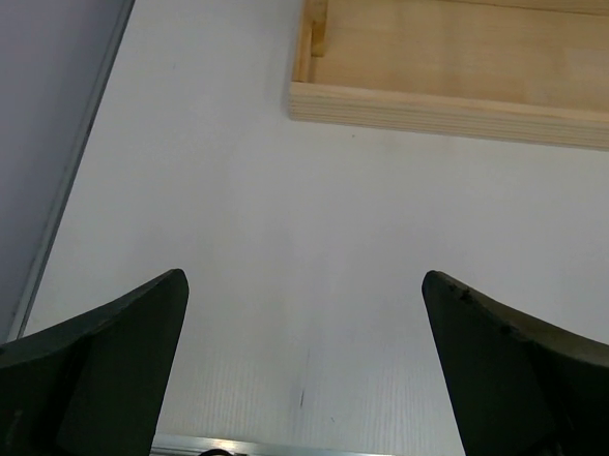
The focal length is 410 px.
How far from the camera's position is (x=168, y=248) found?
0.435 metres

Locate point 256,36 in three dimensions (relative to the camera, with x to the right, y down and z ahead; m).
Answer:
(-0.064, -0.256, 0.542)

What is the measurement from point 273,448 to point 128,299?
1.034ft

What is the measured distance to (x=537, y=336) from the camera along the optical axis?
3.35 inches

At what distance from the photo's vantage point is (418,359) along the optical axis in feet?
1.298

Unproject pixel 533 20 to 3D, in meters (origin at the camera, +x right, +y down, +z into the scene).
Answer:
(0.320, -0.290, 0.552)

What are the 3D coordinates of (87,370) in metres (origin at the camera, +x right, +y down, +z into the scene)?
(-0.045, 0.030, 0.084)

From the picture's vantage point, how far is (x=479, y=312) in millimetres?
104

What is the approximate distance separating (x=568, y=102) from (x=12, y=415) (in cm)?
61.2

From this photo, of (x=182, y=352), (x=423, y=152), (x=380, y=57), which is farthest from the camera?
(x=380, y=57)

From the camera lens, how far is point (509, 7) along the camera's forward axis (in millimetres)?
559

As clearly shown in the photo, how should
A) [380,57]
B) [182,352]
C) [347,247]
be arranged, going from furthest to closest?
1. [380,57]
2. [347,247]
3. [182,352]

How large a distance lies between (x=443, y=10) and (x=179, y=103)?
383mm

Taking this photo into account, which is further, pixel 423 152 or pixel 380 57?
pixel 380 57

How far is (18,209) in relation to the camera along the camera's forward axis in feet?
1.442

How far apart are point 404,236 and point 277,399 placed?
8.44 inches

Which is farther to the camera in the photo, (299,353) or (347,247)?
(347,247)

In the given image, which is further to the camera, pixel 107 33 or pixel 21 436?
pixel 107 33

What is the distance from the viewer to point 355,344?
1.315ft

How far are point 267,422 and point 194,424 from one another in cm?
6.8

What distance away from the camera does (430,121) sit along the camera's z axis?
470 millimetres

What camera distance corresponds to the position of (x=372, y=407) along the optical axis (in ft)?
1.247

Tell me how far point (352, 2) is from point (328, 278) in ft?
1.294
